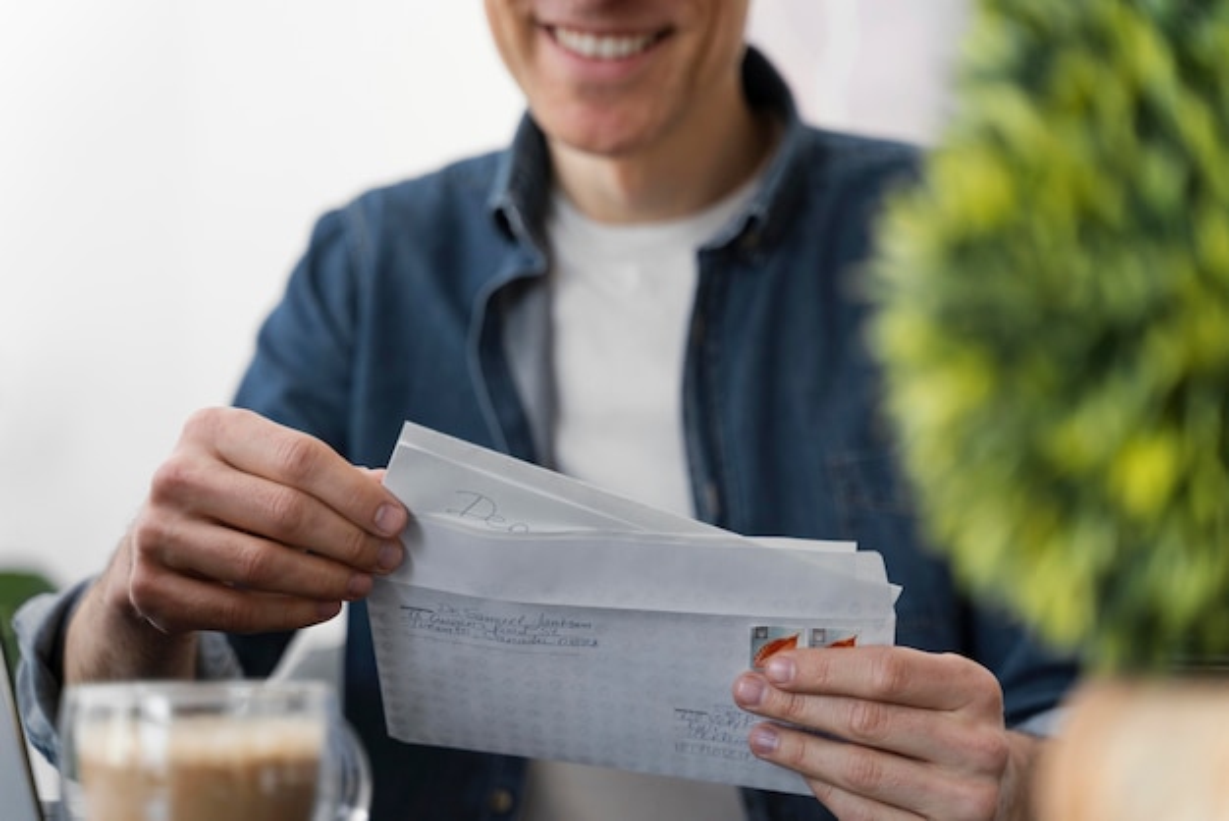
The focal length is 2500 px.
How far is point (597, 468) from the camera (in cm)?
150.2
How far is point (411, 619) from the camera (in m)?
1.15
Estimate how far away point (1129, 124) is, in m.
0.68
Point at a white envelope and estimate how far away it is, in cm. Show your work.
Position in the image: (593, 617)
Edge pixels: (377, 586), (892, 641)
Apparent size = √((892 − 377)² + (641 − 586)²) = 518 px
Actual size ≈ 23.3 cm
Distance from the camera = focal length × actual size ÷ apparent size = 2500 × 23.3 ÷ 518 = 112.5 cm
